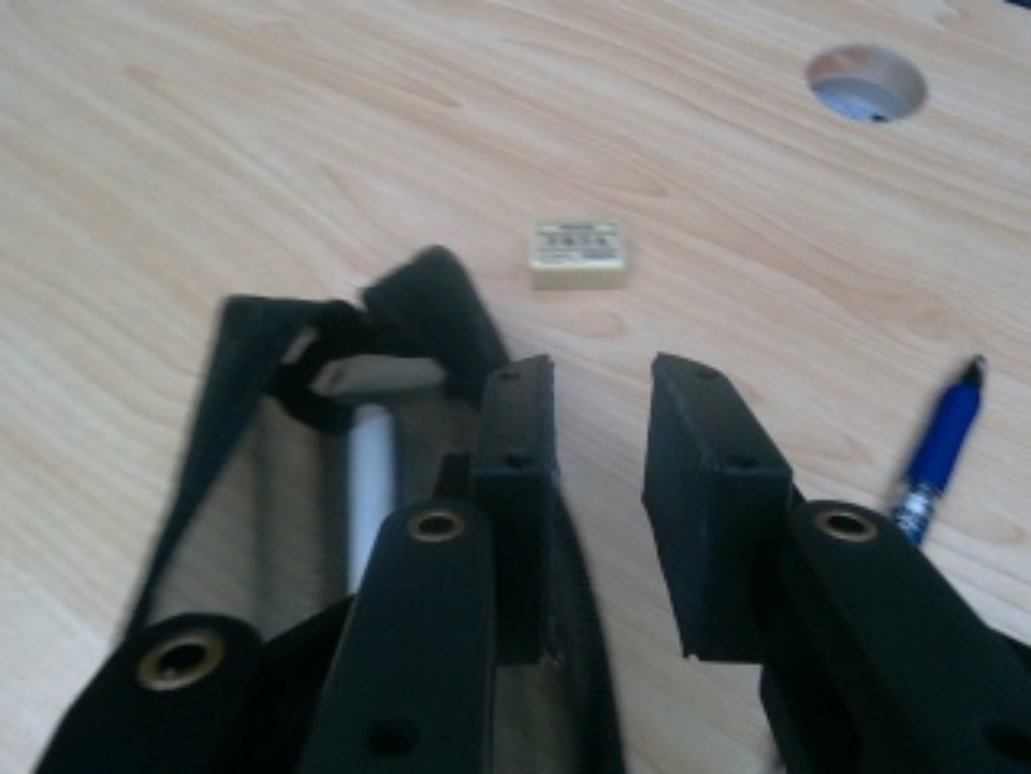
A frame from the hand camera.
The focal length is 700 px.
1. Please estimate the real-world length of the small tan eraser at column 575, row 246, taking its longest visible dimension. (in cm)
I make the small tan eraser at column 575, row 246 about 3.2 centimetres.
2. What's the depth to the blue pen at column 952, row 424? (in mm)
Close to 210 millimetres.
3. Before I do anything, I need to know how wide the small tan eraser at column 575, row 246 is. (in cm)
I'd put it at 2.3 centimetres.
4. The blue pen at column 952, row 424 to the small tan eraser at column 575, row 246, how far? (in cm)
Roughly 13.0 centimetres.
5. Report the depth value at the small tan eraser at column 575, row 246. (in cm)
It's 24.1 centimetres away.
